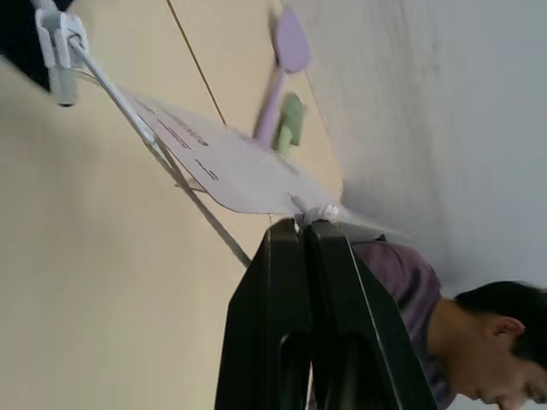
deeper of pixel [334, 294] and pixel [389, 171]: Pixel [389, 171]
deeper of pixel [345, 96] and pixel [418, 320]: Pixel [418, 320]
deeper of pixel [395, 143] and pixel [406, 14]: Pixel [395, 143]
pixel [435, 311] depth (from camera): 0.789 metres
